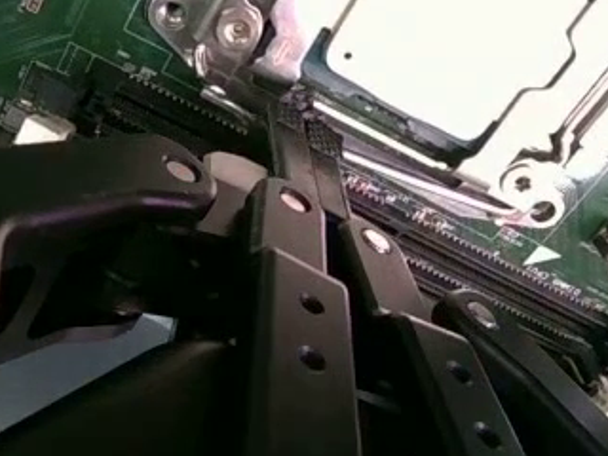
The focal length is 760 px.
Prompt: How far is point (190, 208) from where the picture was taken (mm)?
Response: 109 mm

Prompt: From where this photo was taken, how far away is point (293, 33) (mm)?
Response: 142 mm

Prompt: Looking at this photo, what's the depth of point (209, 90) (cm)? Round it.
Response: 15 cm

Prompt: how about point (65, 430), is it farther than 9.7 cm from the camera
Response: No

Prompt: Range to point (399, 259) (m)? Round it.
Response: 0.13 m

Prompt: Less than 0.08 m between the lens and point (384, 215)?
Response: No

